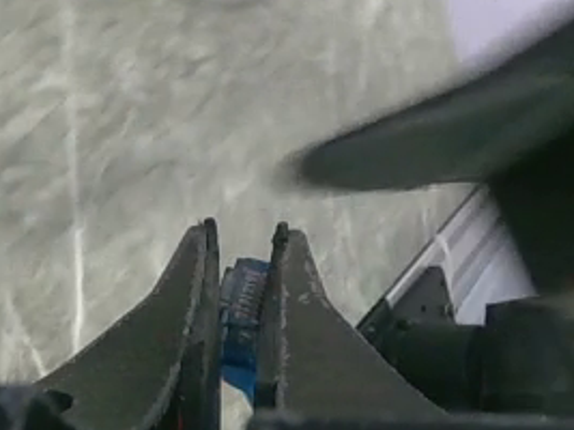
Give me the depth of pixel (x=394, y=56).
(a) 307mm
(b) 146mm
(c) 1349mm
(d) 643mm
d
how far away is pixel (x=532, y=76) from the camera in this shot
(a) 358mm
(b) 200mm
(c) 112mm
b
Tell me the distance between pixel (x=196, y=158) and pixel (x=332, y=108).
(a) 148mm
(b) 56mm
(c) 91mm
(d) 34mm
a
